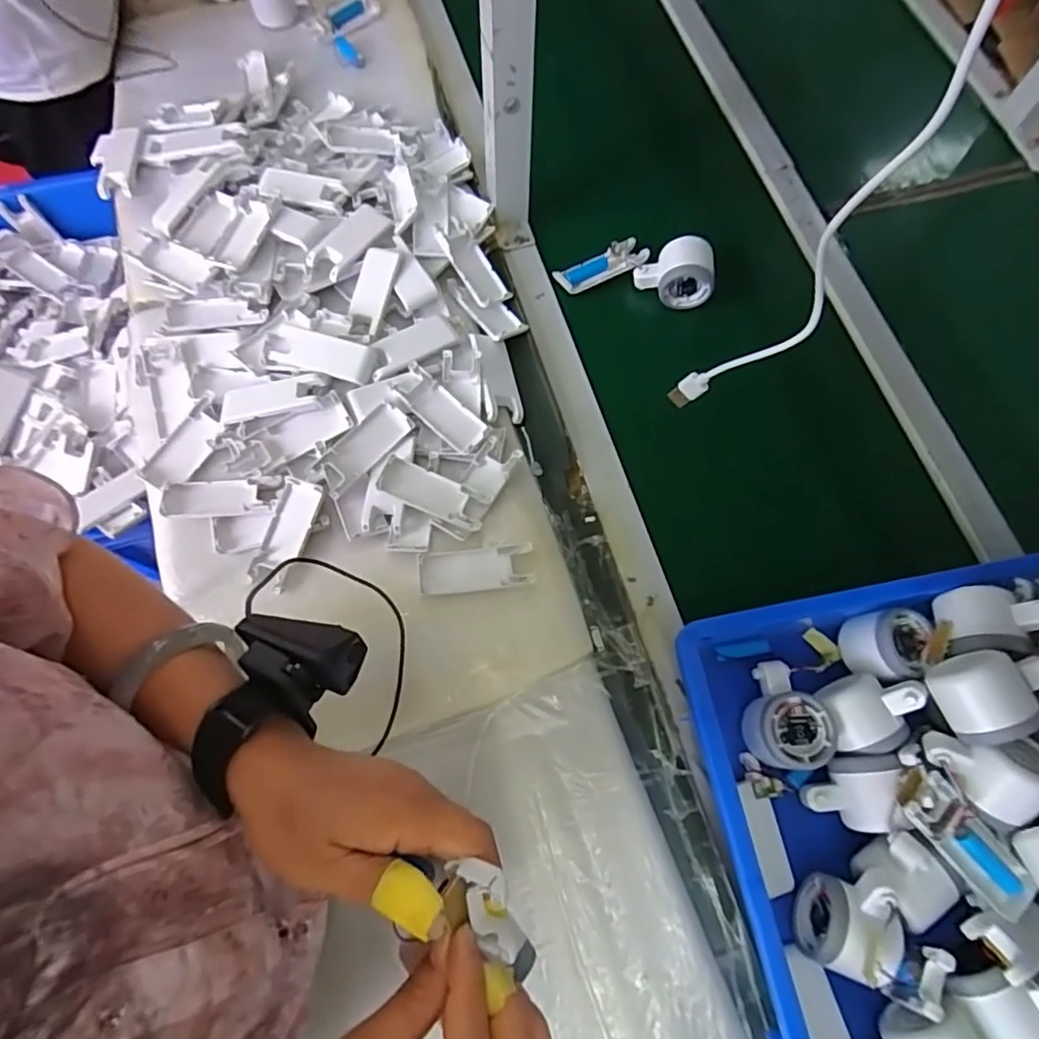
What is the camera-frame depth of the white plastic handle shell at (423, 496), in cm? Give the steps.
Edges: (384, 465), (480, 525)
Physical span across the view ≈ 10.6 cm
Span in pixels = √((480 − 384)² + (525 − 465)²) = 113 px
Focal length ≈ 600 px
Distance from the camera = focal length × physical span / span in pixels = 600 × 10.6 / 113 = 56.3 cm
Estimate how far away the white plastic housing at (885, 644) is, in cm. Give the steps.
Edges: (837, 637), (930, 637)
Physical span across the view ≈ 7.9 cm
Span in pixels = 930 − 837 = 93 px
Distance from the camera = focal length × physical span / span in pixels = 600 × 7.9 / 93 = 51.0 cm
